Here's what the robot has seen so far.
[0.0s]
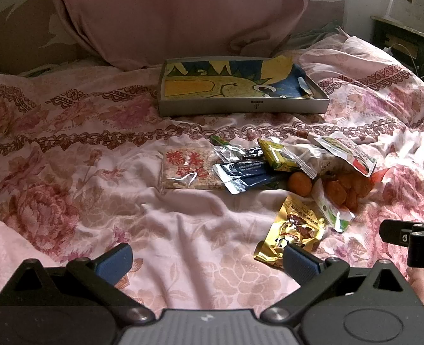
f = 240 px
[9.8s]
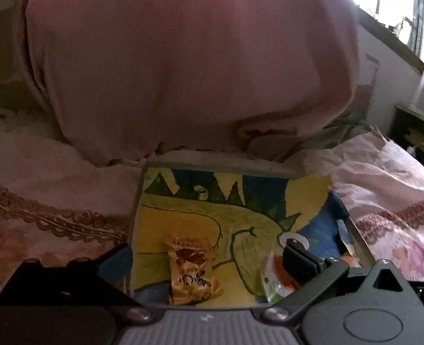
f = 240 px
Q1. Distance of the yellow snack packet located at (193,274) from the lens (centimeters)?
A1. 25.0cm

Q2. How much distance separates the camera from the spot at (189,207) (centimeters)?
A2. 36.7cm

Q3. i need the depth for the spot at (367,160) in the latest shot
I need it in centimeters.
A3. 54.7cm

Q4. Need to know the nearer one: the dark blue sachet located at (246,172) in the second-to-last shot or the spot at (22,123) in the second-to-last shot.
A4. the dark blue sachet located at (246,172) in the second-to-last shot

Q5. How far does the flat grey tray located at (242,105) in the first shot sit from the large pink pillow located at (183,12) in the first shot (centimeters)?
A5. 50.6cm

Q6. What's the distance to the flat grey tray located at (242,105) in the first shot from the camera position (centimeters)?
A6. 43.5cm

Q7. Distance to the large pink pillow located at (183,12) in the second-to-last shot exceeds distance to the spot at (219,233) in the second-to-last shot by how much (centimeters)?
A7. 42.8cm

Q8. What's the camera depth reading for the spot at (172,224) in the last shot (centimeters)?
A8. 32.9cm

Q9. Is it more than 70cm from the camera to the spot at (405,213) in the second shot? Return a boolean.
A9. false

